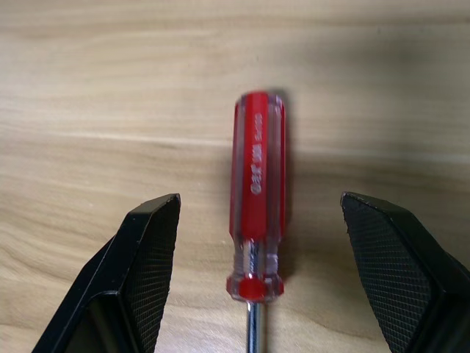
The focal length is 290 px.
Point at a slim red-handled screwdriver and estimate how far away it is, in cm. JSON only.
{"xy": [258, 158], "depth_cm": 12.6}
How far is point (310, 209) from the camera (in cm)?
13.4
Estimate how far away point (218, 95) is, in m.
0.16
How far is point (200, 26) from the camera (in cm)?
18.0
